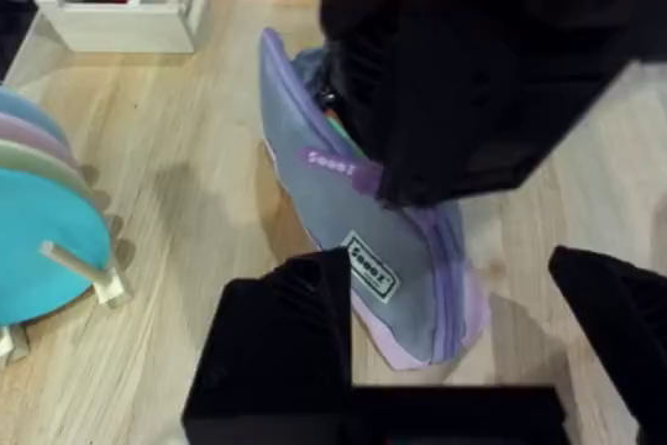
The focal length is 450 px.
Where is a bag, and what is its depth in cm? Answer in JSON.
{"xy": [419, 303], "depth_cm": 22.7}
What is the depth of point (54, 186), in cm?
22.9
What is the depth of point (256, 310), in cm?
15.0
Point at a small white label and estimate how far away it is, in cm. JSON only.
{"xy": [372, 271], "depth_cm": 24.4}
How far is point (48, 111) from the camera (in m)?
0.37
